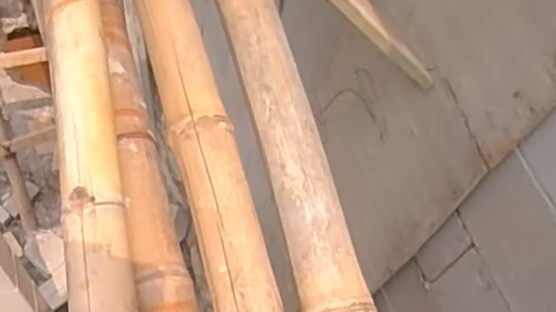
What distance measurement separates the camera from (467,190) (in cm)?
97.2

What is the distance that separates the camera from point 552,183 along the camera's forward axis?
2.761ft

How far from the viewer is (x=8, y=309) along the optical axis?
1.36 metres

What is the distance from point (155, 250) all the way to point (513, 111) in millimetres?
485

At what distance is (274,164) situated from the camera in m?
0.63

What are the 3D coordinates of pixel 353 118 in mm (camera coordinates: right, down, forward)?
(132, -69, 1270)

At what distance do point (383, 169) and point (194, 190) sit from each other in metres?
0.66

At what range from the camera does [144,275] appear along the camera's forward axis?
23.76 inches

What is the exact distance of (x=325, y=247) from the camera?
1.940 feet

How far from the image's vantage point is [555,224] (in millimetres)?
856

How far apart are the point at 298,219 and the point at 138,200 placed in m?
0.17

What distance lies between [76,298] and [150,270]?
94 mm

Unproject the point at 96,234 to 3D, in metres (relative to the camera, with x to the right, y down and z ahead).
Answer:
(-0.163, 0.070, 0.555)

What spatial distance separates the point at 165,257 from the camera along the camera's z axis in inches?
24.65

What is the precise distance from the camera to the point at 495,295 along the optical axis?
102.5 centimetres

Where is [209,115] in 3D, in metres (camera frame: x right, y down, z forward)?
(-0.070, -0.040, 0.639)
